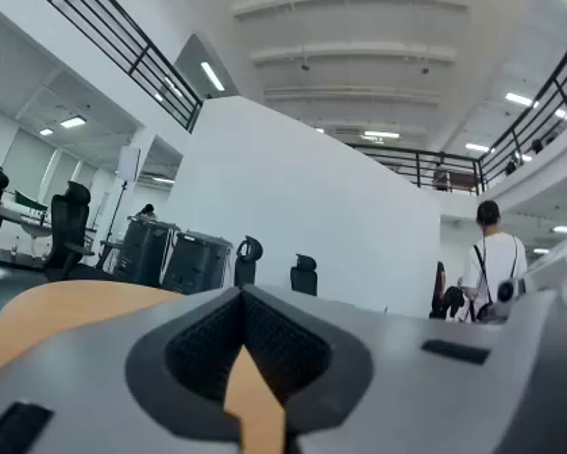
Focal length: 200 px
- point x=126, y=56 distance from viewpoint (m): 1.73
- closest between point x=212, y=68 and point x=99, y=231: point x=99, y=231
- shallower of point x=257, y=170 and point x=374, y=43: point x=257, y=170
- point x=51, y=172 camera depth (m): 3.54
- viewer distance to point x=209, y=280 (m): 2.09
